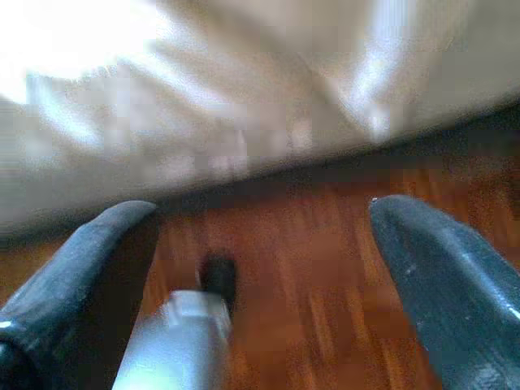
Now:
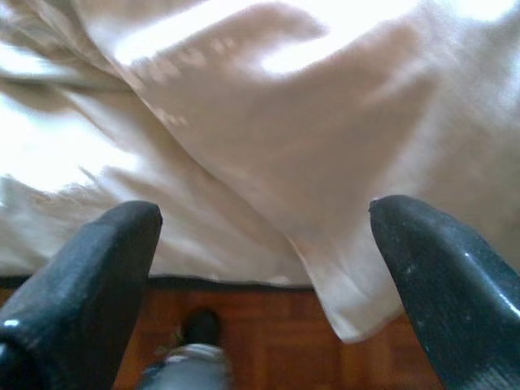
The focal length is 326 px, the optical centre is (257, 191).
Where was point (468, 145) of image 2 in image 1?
out of view
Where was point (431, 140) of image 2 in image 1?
out of view
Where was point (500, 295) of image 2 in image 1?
on the gripper
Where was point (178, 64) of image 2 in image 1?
out of view
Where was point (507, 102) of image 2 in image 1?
out of view
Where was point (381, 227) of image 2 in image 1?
on the gripper
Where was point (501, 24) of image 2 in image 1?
out of view
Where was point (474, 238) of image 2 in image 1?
on the gripper
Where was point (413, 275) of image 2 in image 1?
on the gripper
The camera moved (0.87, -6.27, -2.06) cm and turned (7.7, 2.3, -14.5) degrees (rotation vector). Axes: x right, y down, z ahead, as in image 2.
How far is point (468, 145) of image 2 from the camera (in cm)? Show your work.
In image 1: out of view, so can't triangulate
Depth by eye ≈ 14.5 cm
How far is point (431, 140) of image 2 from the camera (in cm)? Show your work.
In image 1: out of view, so can't triangulate
Depth by eye ≈ 15.0 cm
